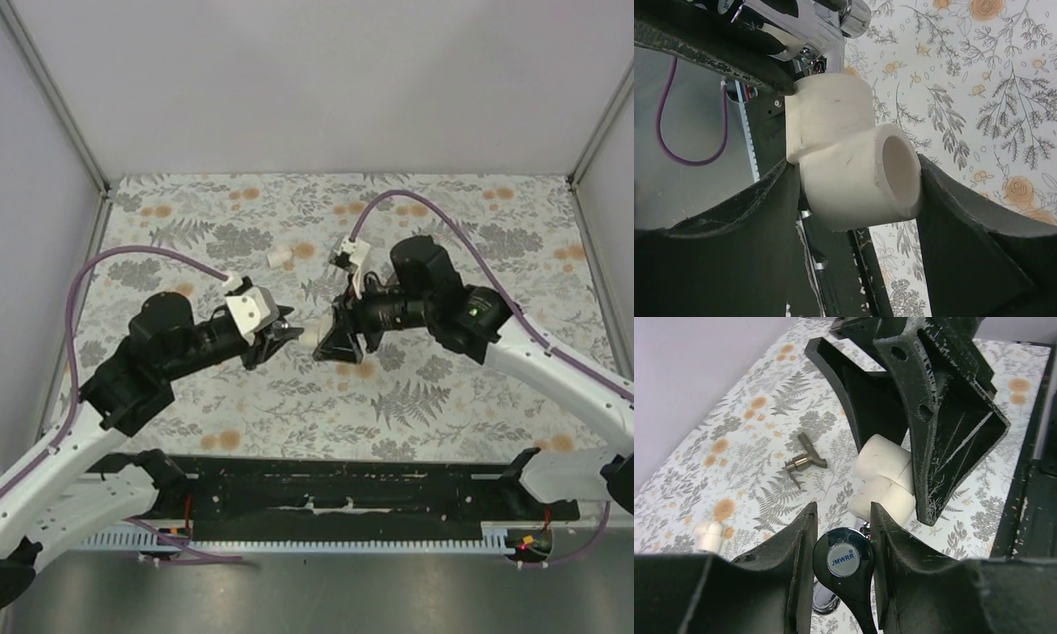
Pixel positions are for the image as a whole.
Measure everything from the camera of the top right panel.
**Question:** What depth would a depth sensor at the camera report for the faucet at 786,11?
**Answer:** 4.4 inches

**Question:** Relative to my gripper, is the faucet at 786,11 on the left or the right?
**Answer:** left

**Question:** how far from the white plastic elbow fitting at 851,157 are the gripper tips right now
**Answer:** 1.7 inches

